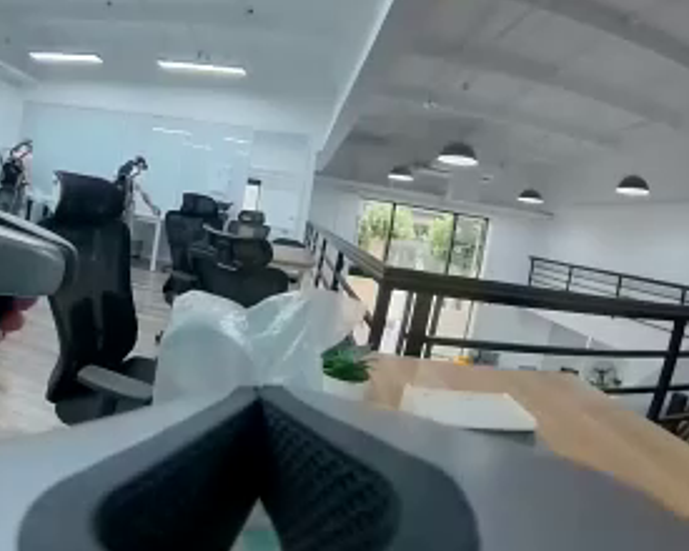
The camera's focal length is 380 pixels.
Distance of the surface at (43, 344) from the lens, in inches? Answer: I'd estimate 84.9 in.
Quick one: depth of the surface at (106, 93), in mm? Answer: Estimated at 4611 mm.
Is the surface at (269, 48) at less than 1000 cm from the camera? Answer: Yes.
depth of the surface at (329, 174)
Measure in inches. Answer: The depth is 248.1 in.
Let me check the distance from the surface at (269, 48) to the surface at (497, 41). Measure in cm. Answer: It comes to 329.4 cm.
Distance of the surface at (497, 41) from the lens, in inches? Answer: Roughly 165.1 in from the viewpoint.
